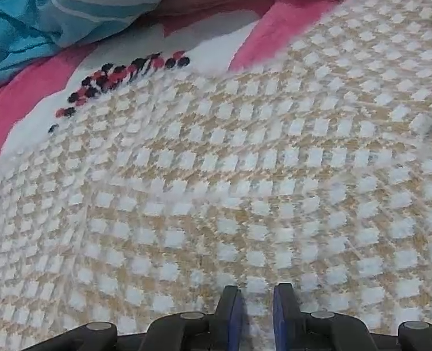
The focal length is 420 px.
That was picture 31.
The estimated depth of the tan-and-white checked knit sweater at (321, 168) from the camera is 6.6 inches.
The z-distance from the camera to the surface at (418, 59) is 7.2 inches.
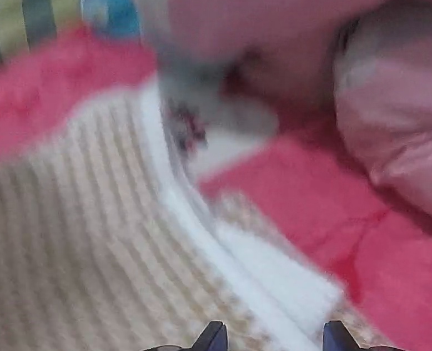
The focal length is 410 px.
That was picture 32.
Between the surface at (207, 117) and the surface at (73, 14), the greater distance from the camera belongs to the surface at (73, 14).
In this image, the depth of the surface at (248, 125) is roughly 13.6 inches.
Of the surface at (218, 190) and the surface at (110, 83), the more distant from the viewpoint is the surface at (110, 83).
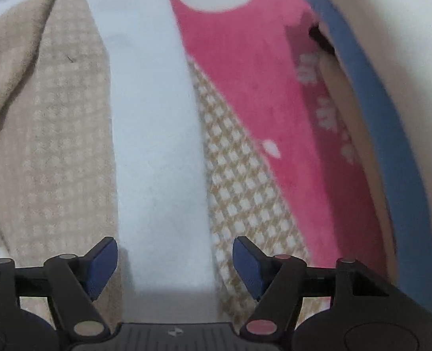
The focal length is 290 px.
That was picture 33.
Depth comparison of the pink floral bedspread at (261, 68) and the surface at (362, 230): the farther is the pink floral bedspread at (261, 68).
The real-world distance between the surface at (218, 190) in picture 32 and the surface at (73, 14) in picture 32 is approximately 19.9 inches.
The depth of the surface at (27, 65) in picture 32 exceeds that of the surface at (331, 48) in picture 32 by 15.1 inches.
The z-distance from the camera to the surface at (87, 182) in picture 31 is 8.8 inches.
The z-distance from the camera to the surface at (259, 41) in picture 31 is 10.3 inches.
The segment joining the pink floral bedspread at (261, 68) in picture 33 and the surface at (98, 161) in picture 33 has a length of 5.9 inches.
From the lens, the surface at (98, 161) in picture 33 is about 7.5 inches away.
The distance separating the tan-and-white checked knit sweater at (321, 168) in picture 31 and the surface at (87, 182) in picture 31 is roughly 4.9 inches.
